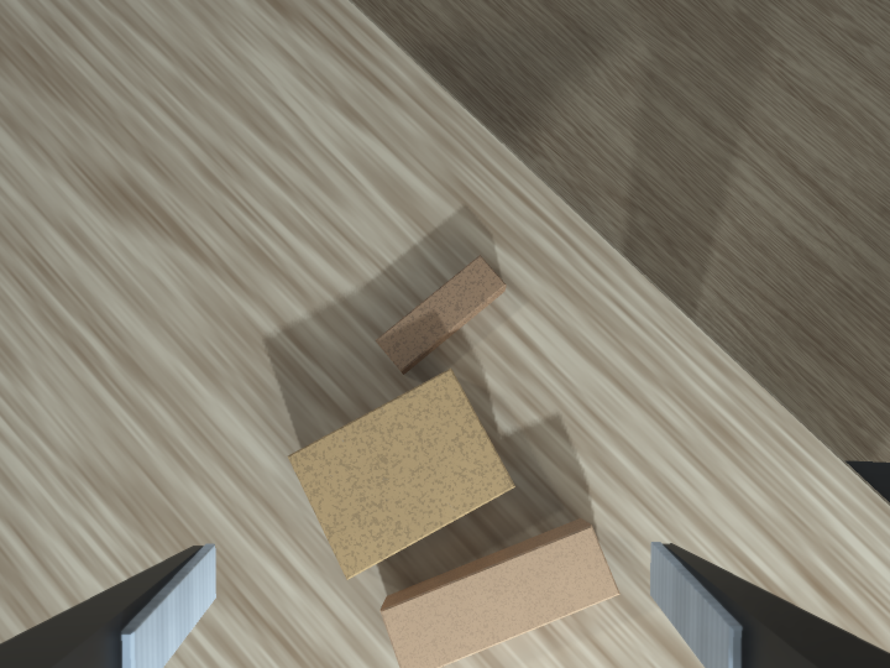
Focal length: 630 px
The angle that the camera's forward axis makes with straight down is 10°.
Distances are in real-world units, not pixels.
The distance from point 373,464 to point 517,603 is 8.9 centimeters.
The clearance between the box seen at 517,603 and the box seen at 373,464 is 1.9 centimeters.
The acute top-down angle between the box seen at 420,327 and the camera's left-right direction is 40°.
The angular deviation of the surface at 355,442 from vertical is 90°.
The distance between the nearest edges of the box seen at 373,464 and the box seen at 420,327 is 1.2 centimeters.
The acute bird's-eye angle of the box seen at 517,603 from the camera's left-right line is 21°.
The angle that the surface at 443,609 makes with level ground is 0°.
